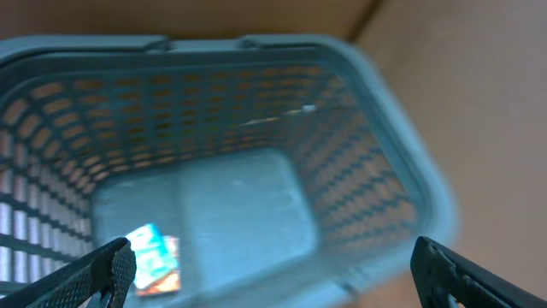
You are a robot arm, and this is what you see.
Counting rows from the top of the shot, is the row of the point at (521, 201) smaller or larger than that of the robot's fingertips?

The row number is smaller for the point at (521, 201).

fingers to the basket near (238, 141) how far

It measures 41.5 centimetres.

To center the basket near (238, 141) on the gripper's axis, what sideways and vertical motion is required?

You'd move 6.5 centimetres left and 12.7 centimetres down.

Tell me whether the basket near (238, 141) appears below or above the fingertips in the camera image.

In the camera image, the basket near (238, 141) is above the fingertips.

